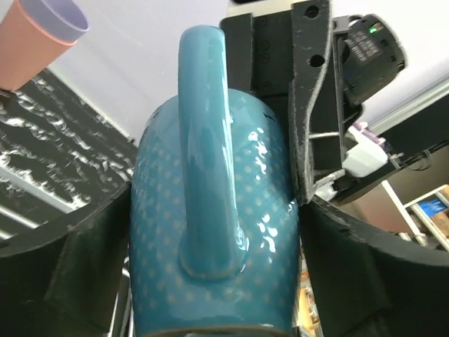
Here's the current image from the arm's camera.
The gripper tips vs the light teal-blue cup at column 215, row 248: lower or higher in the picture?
higher
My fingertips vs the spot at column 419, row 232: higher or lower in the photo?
higher
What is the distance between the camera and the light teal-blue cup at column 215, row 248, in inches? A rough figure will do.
3
